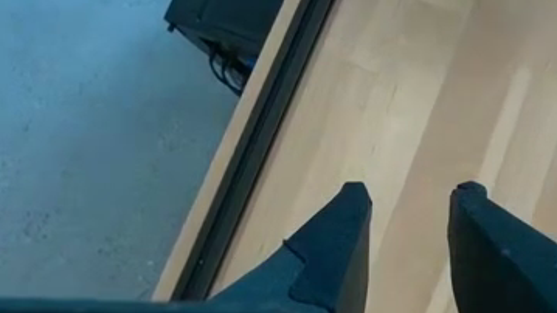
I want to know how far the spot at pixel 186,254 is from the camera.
Approximately 14.8 inches
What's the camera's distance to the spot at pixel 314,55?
Approximately 15.0 inches
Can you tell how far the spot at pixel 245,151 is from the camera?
Approximately 14.8 inches
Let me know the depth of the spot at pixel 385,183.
Approximately 14.2 inches
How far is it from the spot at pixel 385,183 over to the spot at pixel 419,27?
Approximately 4.8 inches
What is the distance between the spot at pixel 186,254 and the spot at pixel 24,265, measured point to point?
Approximately 43.0 inches
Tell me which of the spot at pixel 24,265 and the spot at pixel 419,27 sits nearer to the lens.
The spot at pixel 419,27
